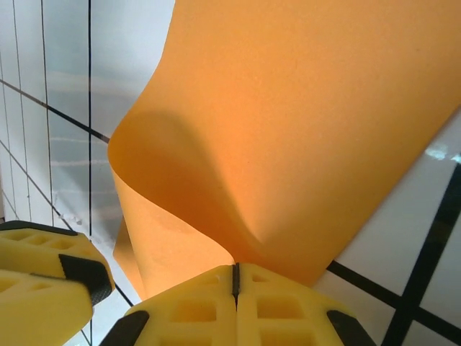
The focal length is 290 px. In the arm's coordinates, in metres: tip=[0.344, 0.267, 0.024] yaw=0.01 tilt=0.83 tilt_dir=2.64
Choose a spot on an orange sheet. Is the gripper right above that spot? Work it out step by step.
Orange sheet: pixel (282, 114)
Where the gripper would land: (261, 268)
Error right in the image ≈ 0.012 m
Error up in the image ≈ 0.053 m
Image right, in the arm's axes = (cos(yaw), sin(yaw)) = (cos(0.01), sin(0.01)) = (1.000, 0.010)
Image up, in the arm's axes = (-sin(yaw), cos(yaw)) = (-0.010, 1.000)
Move = error right · image right + error up · image up = 0.012 · (1.000, 0.010) + 0.053 · (-0.010, 1.000) = (0.011, 0.053) m
Goal = tip + move = (0.344, 0.267) + (0.011, 0.053) = (0.355, 0.320) m
Length of the move = √(0.011² + 0.053²) = 0.054 m
Lined up (within 0.02 m)? 0.054 ≥ 0.02, so no
